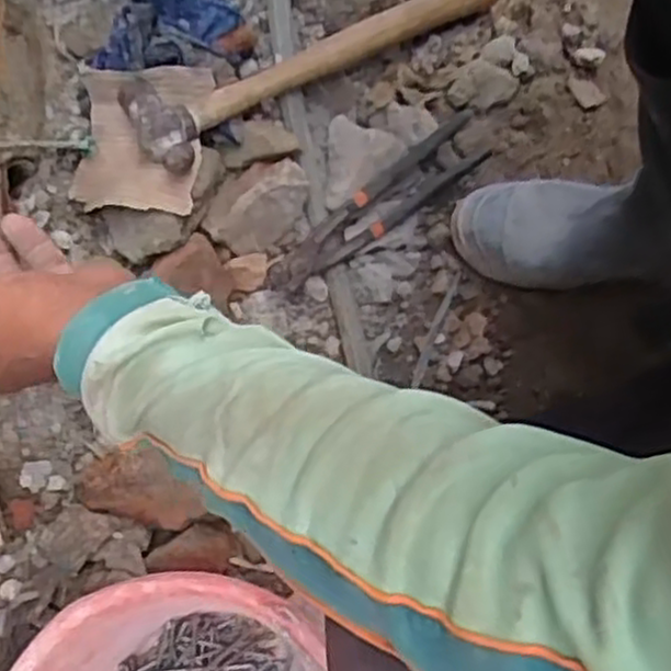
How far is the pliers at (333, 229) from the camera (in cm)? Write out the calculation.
Edges: (271, 270), (470, 122)
Physical size across the line of sight ≈ 21.4 cm
Apparent size = √((470 - 271)² + (270 - 122)²) = 248 px
Focal length ≈ 820 px
Depth = focal length × physical size / apparent size = 820 × 21.4 / 248 = 70.8 cm
